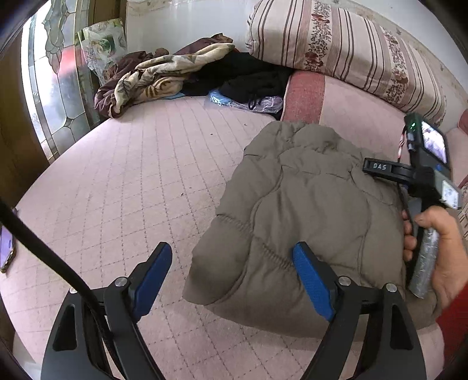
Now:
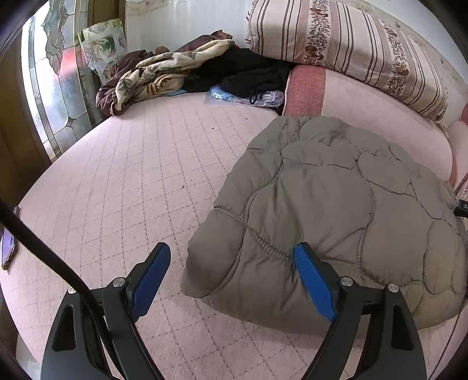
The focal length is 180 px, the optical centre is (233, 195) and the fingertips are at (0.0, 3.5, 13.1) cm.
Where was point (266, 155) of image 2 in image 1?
[264, 162]
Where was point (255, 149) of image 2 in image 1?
[253, 155]
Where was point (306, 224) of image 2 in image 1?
[309, 234]
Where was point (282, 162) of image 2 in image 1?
[281, 169]
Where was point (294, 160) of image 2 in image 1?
[292, 167]
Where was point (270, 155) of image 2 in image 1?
[268, 162]
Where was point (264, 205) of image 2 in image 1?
[269, 214]
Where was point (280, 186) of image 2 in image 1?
[284, 195]
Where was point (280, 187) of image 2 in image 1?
[283, 195]
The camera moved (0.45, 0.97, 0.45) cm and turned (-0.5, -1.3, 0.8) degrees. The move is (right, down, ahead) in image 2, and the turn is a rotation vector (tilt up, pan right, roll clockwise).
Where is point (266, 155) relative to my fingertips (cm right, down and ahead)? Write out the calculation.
Same point in image 1: (264, 162)
Lens distortion: small
With the camera's turn undone = (264, 162) rotated by (0.5, 1.3, -0.8) degrees = (268, 160)
Disparity in y = 160 - 155 = 5 px, too small to triangulate
Estimated depth ≈ 19.4 cm
Right of the camera ≈ 3.7 cm
Down from the camera ≈ -4.4 cm
From the fingertips = (right, down, depth) - fingertips = (3.7, -4.4, 19.4) - (0.0, 3.5, 13.1) = (3.7, -7.9, 6.3) cm
Between the fingers? no
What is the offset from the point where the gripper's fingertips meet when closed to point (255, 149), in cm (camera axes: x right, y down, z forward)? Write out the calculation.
Same point in image 1: (253, 155)
Lens distortion: small
With the camera's turn undone = (253, 155) rotated by (0.5, 1.3, -0.8) degrees = (257, 153)
Disparity in y = 153 - 149 = 4 px, too small to triangulate
Estimated depth ≈ 20.3 cm
Right of the camera ≈ 2.6 cm
Down from the camera ≈ -5.4 cm
From the fingertips = (right, down, depth) - fingertips = (2.6, -5.4, 20.3) - (0.0, 3.5, 13.1) = (2.6, -8.9, 7.2) cm
Between the fingers? no
